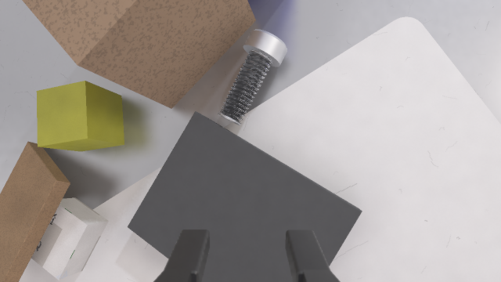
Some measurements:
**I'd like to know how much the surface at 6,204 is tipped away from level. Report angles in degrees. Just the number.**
23

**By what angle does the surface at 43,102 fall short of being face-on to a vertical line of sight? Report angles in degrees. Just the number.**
0

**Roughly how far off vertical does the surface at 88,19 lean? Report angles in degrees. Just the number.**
90

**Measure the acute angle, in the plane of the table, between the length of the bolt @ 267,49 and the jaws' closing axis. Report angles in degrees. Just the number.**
62

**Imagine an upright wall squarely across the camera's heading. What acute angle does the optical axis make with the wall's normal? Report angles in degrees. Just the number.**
75

